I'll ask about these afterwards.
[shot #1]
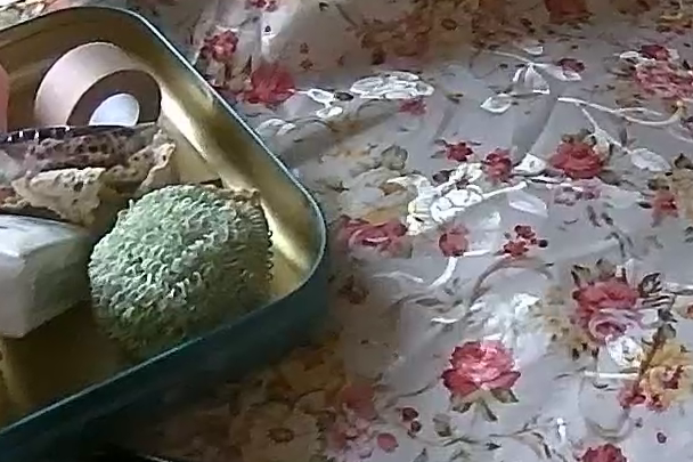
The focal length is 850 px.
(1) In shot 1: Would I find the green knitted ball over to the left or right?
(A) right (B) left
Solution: (B) left
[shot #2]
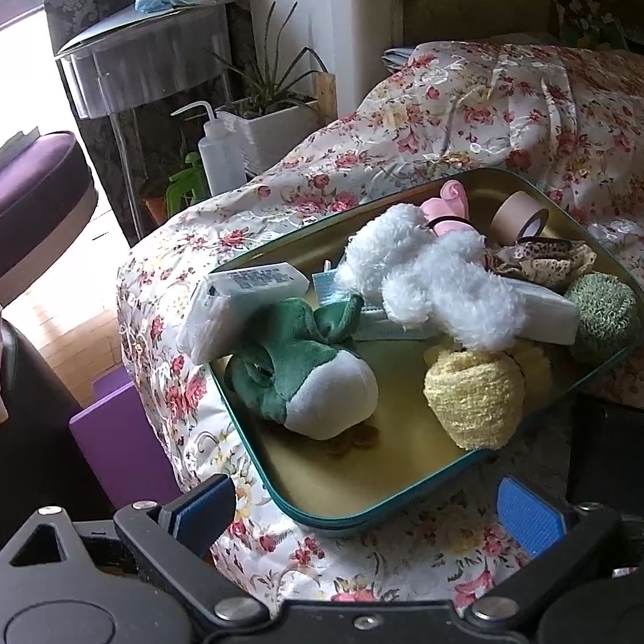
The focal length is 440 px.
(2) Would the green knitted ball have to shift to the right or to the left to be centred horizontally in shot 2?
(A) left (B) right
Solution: (A) left
